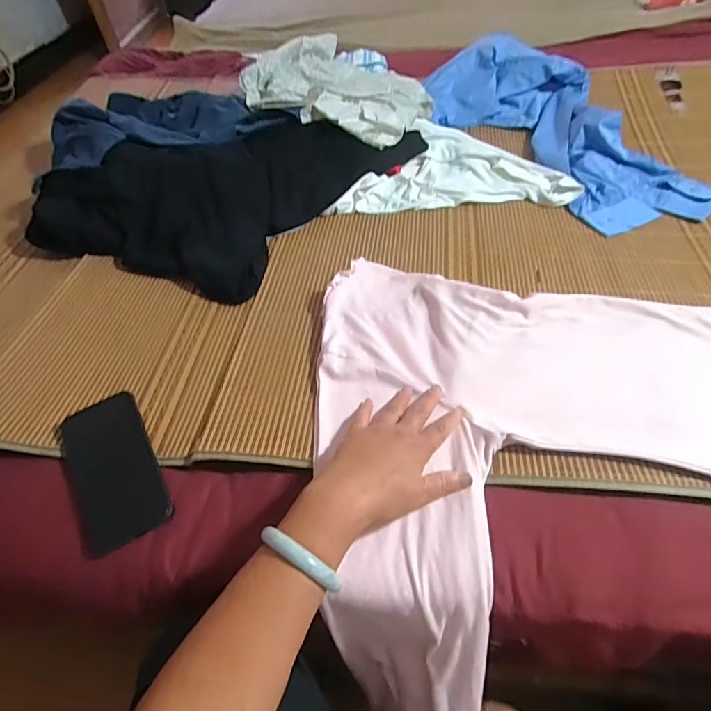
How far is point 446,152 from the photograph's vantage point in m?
0.85

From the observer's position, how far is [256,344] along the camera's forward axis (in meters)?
0.59

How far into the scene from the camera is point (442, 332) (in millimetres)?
566

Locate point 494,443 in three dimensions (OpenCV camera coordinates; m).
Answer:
(0.137, 0.087, 0.454)

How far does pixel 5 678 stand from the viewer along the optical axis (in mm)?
739

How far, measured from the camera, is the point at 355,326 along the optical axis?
0.58 metres

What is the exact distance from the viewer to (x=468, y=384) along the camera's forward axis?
20.49 inches

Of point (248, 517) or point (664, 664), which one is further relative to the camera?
point (664, 664)

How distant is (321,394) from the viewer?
52.2 centimetres

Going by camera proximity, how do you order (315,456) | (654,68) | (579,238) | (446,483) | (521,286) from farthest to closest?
(654,68)
(579,238)
(521,286)
(315,456)
(446,483)

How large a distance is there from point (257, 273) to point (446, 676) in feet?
1.70

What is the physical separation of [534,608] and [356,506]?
190 mm

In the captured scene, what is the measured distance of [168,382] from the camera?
556 millimetres

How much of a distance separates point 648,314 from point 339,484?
0.45 metres

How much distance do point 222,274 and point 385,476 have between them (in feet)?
1.32

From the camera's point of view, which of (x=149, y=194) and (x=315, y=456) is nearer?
(x=315, y=456)

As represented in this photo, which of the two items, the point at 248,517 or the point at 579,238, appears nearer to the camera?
the point at 248,517

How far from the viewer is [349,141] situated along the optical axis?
2.596 feet

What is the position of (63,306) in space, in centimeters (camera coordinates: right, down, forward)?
(-40.0, -6.7, 63.3)

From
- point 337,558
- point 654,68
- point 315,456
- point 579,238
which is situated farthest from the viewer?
point 654,68

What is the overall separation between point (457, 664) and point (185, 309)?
0.52 meters

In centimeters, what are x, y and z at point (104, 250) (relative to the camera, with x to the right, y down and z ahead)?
(-38.5, -16.1, 70.8)

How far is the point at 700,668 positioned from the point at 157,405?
64.9 cm
